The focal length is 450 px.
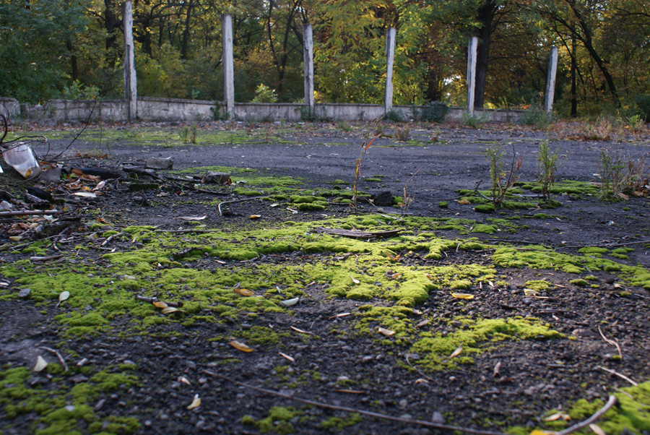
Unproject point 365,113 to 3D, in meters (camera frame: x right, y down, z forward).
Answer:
(1.33, -3.47, 14.92)

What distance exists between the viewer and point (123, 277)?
200 centimetres

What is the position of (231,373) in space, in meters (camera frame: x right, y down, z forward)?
(-0.29, 0.48, 1.37)

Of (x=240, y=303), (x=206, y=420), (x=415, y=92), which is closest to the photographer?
(x=206, y=420)

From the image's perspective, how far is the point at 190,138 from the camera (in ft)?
27.6

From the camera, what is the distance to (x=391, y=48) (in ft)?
48.4

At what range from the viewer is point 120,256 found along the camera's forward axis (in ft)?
7.45

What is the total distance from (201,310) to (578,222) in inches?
104

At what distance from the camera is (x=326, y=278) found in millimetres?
2127

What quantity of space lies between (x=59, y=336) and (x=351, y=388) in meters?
1.00

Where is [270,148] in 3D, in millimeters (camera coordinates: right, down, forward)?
(-947, -1198, 7781)

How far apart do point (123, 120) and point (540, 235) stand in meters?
11.8

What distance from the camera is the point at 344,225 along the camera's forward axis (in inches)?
117

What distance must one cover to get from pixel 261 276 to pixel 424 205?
1.96 meters

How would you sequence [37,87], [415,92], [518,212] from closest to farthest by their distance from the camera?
[518,212] → [37,87] → [415,92]

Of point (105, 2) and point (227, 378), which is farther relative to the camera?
point (105, 2)

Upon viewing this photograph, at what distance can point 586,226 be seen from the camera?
9.91 feet

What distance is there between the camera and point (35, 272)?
2.01m

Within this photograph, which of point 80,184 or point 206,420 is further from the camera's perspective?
point 80,184

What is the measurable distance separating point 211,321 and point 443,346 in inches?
33.4

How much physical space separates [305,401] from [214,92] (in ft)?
68.3

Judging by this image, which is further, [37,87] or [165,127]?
[37,87]

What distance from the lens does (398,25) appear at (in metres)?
23.2
